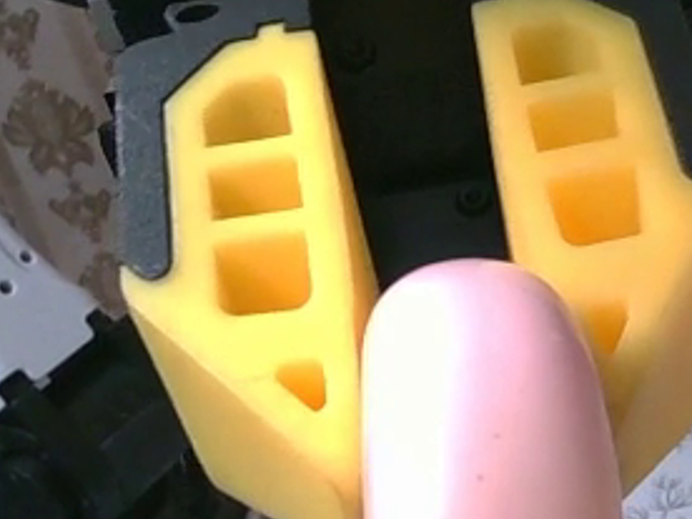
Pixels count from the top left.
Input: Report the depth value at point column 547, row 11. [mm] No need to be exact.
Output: 124
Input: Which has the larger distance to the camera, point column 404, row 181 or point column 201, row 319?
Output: point column 404, row 181
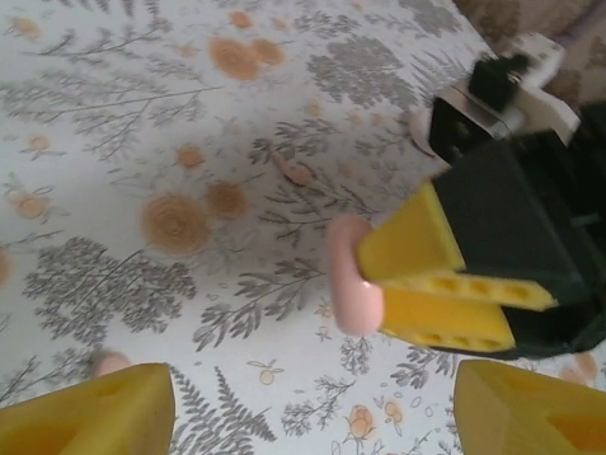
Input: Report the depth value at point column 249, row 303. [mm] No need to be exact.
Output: 301
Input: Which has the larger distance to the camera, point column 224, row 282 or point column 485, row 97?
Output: point column 224, row 282
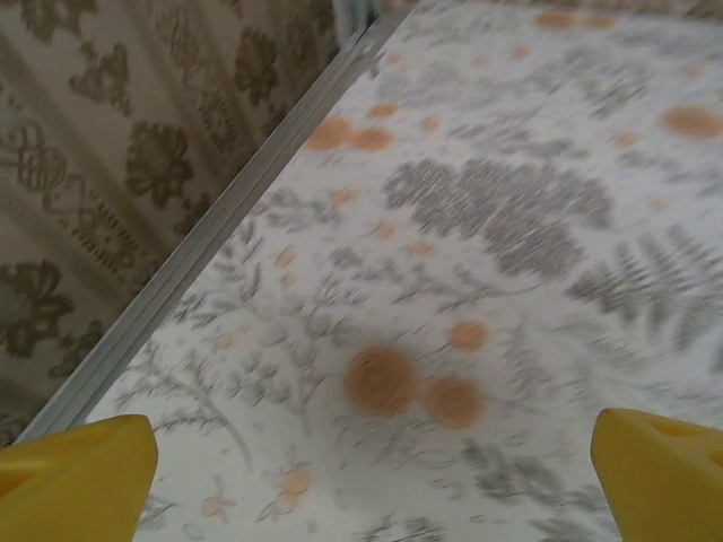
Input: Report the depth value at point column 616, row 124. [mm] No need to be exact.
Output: 336
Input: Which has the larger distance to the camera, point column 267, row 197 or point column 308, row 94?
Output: point column 308, row 94
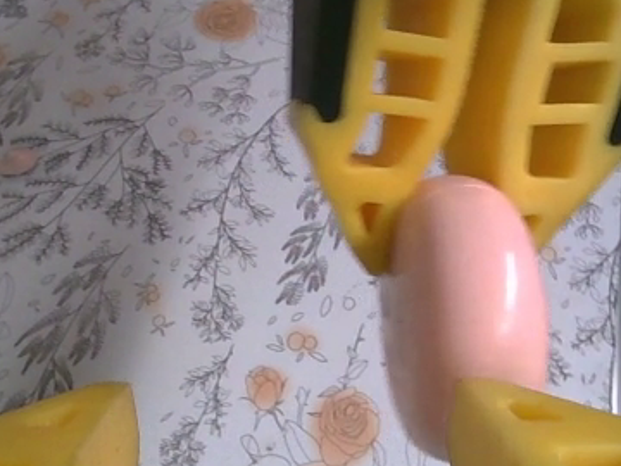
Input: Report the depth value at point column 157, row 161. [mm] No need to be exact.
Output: 359
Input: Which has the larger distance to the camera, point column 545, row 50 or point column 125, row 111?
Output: point column 125, row 111
